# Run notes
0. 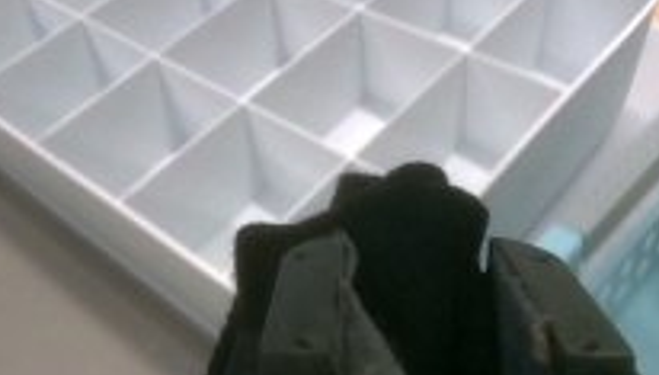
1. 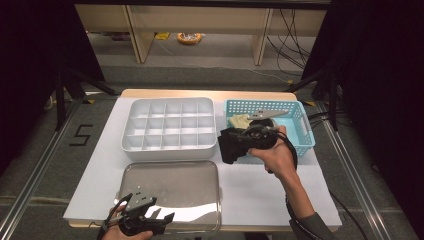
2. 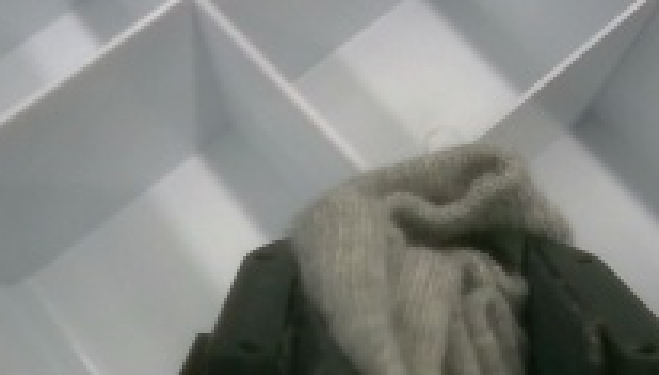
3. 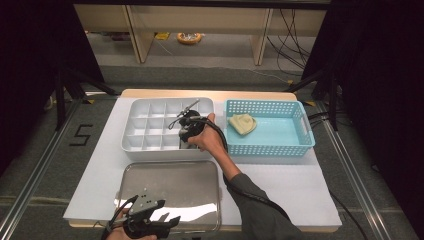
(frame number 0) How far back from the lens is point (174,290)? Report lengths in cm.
28.1 centimetres
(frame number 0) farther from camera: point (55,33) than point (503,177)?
yes
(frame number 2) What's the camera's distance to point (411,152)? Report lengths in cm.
19.1 centimetres
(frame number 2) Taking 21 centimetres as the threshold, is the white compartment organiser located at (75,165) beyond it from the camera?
no
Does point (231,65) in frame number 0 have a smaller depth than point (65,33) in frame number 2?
no
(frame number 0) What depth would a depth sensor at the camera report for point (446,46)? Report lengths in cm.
31.7 centimetres
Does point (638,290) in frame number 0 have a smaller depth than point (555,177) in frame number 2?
no
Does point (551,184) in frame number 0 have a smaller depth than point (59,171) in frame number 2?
no
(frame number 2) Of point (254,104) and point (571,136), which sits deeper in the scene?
point (571,136)
